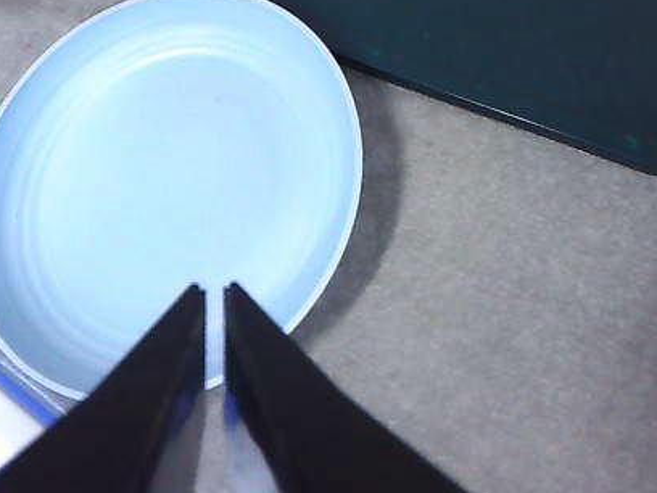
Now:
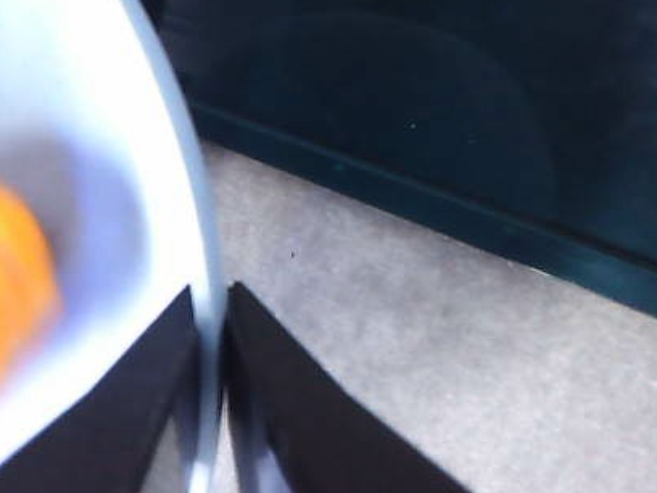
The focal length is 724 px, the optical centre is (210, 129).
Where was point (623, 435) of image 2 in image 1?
[530, 208]
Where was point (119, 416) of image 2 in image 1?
on the gripper
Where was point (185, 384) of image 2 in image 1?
on the gripper
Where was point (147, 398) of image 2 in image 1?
on the gripper
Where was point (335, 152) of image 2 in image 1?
[372, 47]
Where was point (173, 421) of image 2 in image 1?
on the gripper
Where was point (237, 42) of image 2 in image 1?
out of view
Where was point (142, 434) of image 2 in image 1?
on the gripper
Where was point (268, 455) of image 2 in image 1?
on the gripper
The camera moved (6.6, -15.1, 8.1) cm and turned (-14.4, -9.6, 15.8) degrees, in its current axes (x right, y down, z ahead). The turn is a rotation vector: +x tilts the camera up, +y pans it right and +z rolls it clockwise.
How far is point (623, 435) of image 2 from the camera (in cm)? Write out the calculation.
Match in image 1: (530, 208)
Lens distortion: small
Corrected for the turn = (530, 208) rotated by (14.4, 9.6, -15.8) degrees = (680, -94)
Shift in y = -94 − 435 = -529 px
Pixels from centre = -94 − 129 = -223 px
Depth = (focal length × move down − pixels from centre × move ahead) ÷ shift = (724 × (-15.1) − (-223) × 8.1) ÷ (-529) = (-10932.4 − (-1806.3)) ÷ (-529) = -9126.1 ÷ (-529) = 17.3 cm
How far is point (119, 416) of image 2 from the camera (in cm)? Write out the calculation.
Match in image 1: it moves with the camera, so can't triangulate
Estimated depth ≈ 7.9 cm
